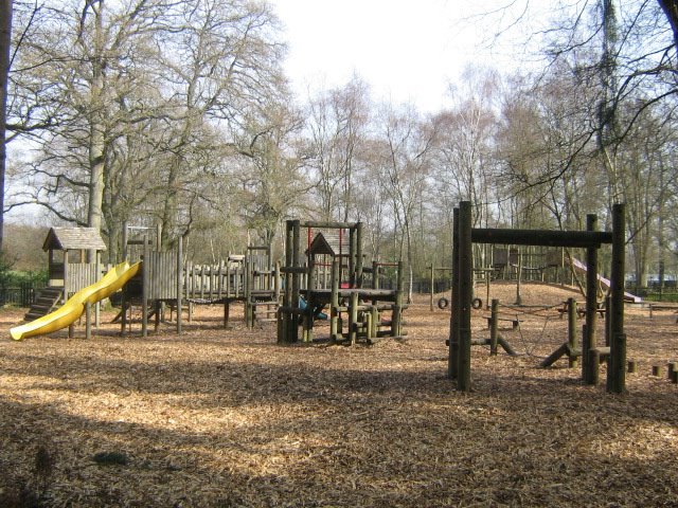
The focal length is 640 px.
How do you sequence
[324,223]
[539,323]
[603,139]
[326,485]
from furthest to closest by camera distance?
1. [539,323]
2. [324,223]
3. [603,139]
4. [326,485]

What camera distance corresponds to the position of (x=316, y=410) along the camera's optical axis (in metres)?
6.87

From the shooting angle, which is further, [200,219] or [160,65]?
[200,219]

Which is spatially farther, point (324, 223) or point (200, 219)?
point (200, 219)

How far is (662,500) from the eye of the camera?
4227mm

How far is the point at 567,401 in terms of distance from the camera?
282 inches

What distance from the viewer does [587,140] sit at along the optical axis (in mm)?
9859

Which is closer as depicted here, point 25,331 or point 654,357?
point 654,357

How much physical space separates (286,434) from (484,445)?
176 centimetres

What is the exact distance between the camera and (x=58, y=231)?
20688mm

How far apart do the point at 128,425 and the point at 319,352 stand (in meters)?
5.91

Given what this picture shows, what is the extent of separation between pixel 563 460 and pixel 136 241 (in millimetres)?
14842

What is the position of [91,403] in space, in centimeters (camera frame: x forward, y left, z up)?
(725, 279, -169)

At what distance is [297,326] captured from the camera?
1348cm

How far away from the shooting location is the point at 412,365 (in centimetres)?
999

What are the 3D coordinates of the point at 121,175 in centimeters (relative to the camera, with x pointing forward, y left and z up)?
(3020, 1023, 371)

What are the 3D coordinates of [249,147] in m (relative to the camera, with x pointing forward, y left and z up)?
(28.66, 3.99, 4.74)

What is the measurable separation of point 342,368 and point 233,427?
3.74m

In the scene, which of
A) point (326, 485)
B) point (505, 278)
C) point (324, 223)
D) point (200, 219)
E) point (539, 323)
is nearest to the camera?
point (326, 485)

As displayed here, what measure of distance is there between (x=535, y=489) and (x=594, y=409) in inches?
109

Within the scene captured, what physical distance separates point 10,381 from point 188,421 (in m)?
3.65

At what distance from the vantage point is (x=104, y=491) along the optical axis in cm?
425

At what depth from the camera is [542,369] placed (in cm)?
958
